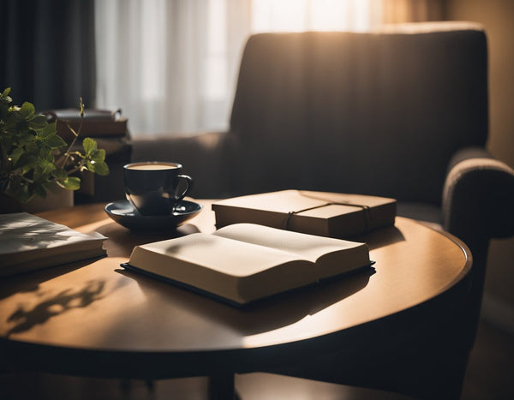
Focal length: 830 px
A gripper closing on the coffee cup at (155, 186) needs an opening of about 0.3 feet.
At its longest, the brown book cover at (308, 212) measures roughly 0.9 feet.
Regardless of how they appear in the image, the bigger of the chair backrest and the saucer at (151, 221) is the chair backrest.
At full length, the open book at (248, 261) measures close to 1.0 feet.
